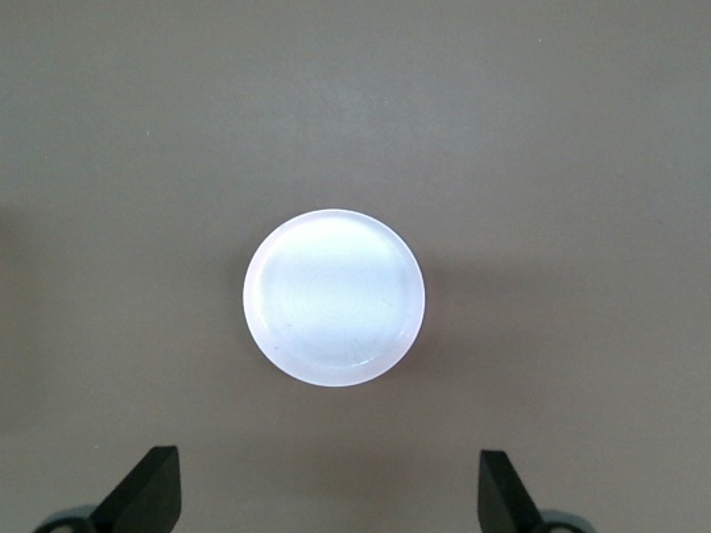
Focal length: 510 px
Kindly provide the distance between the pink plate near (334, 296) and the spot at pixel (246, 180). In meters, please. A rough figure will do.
roughly 0.15 m
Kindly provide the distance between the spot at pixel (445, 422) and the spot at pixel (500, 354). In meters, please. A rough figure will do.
roughly 0.10 m
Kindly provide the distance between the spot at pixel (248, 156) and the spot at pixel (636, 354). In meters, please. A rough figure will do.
roughly 0.46 m
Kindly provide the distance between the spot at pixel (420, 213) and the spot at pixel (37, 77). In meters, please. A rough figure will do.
roughly 0.40 m
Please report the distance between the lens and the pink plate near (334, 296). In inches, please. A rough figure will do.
The pink plate near (334, 296) sits about 21 in away.
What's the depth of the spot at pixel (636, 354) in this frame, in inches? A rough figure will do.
21 in.
